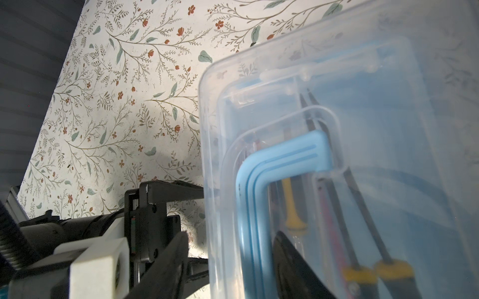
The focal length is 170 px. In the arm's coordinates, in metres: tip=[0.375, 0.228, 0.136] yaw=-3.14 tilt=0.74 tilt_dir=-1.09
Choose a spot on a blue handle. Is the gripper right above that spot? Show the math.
Blue handle: at (259, 181)
Spot straight below the gripper: (232, 238)
Offset right in the picture ≈ 0.017 m
Offset up in the picture ≈ 0.031 m
Picture right, in the arm's axes = (cos(yaw), sin(yaw)) = (cos(-3.14), sin(-3.14)) = (-1.000, -0.002)
Picture up, in the arm's axes = (-sin(yaw), cos(yaw)) = (0.002, -1.000)
Move = offset right × picture right + offset up × picture up = 0.017 × (-1.000, -0.002) + 0.031 × (0.002, -1.000) = (-0.017, -0.031) m
Target = tip + move = (0.375, 0.228) + (-0.017, -0.031) = (0.358, 0.197) m
Distance to move = √((-0.017)² + (-0.031)²) = 0.035 m
Lined up (within 0.02 m)? 0.035 ≥ 0.02, so no
